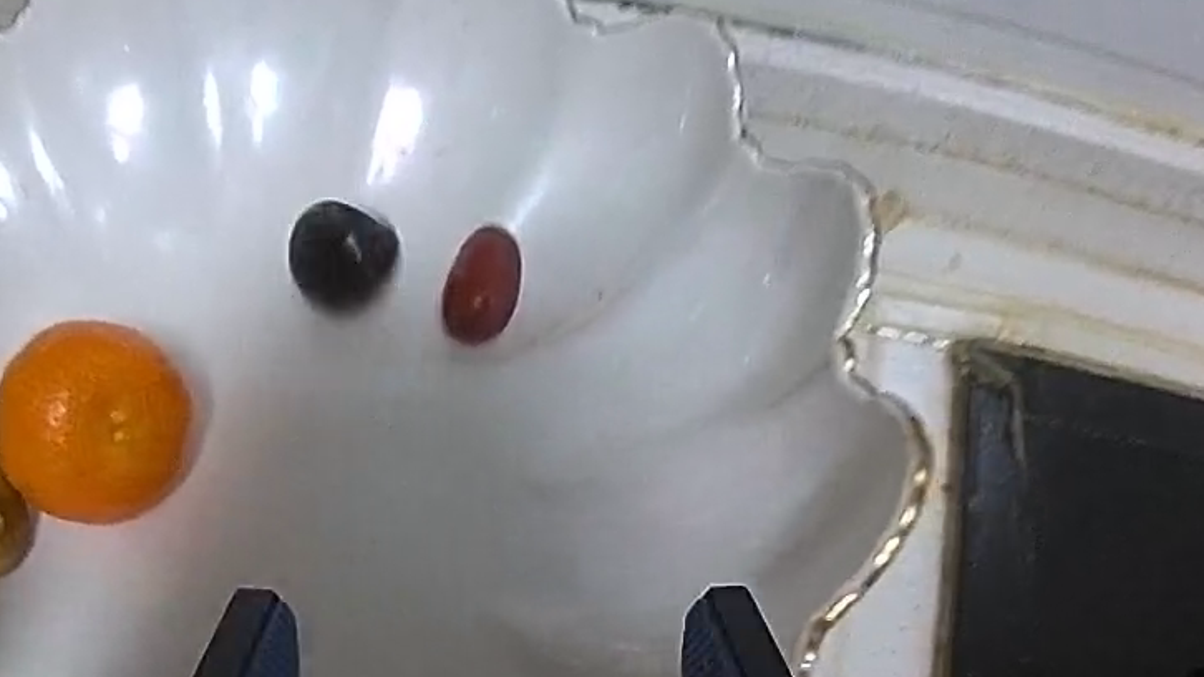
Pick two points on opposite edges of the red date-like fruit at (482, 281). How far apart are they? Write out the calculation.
Real size ≈ 3.0 cm
Endpoints: (470, 345), (494, 226)
Apparent size = √((494 - 470)² + (345 - 226)²) = 121 px
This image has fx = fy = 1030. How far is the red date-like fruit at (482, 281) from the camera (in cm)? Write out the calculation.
Depth = focal length · real size / apparent size = 1030 · 3.0 / 121 = 25.5 cm
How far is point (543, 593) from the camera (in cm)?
21.1
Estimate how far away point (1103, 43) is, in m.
0.241
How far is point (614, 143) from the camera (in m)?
0.251
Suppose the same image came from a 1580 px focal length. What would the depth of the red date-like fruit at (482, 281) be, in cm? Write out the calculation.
Depth = focal length · real size / apparent size = 1580 · 3.0 / 121 = 39.2 cm
